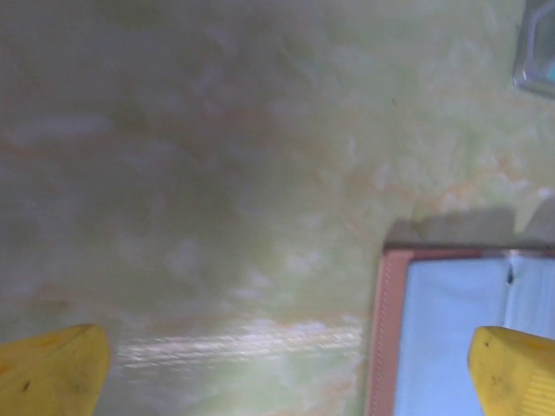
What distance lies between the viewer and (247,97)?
142mm

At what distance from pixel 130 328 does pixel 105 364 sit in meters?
0.045

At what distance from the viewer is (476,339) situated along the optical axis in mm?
91

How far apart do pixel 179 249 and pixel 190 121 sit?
0.049 metres

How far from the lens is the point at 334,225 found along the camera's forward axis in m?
0.159

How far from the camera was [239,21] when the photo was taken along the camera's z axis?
5.42 inches

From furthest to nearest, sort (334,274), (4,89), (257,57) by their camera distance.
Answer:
(334,274)
(257,57)
(4,89)

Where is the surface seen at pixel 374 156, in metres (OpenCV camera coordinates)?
(0.043, -0.023, 0.162)

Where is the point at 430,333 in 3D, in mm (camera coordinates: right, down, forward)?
(73, 60, 171)

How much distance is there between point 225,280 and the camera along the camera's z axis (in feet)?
0.484

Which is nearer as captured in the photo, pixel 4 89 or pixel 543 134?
pixel 4 89

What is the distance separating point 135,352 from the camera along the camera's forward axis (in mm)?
140

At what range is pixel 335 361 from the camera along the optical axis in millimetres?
168

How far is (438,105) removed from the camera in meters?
0.169

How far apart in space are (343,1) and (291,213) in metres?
0.090

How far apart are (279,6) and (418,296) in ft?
0.458

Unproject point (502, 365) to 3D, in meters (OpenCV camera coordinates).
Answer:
(0.051, 0.035, 0.080)

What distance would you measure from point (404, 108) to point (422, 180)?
3.4 centimetres

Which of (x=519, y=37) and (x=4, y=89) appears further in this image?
(x=519, y=37)

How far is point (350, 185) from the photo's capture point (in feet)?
0.524

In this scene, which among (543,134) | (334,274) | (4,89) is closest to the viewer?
(4,89)

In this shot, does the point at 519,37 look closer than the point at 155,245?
No

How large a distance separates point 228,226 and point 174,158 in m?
0.033
